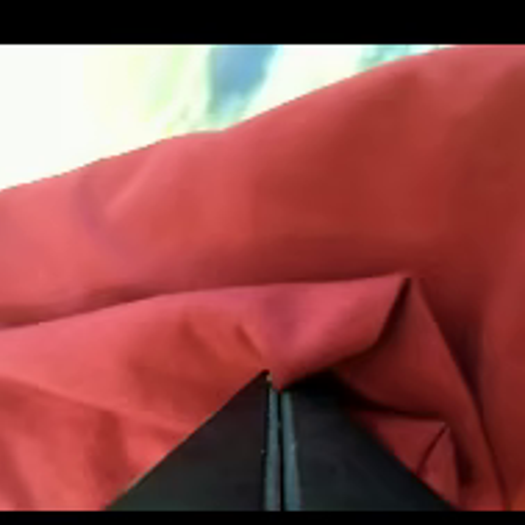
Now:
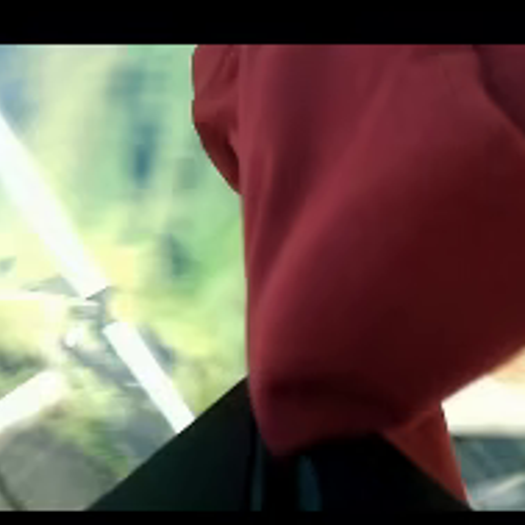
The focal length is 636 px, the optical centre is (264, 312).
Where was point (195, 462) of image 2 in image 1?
on the gripper
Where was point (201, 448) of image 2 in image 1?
on the gripper
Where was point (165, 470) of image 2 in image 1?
on the gripper
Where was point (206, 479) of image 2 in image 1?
on the gripper
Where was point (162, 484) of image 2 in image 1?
on the gripper
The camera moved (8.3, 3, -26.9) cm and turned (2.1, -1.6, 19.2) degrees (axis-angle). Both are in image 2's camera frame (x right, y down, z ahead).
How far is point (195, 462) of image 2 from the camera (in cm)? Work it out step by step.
Match in image 1: it moves with the camera, so can't triangulate
Depth by eye: about 11.2 cm
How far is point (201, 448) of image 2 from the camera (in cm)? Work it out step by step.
Match in image 1: it moves with the camera, so can't triangulate
Depth by eye: about 11.6 cm
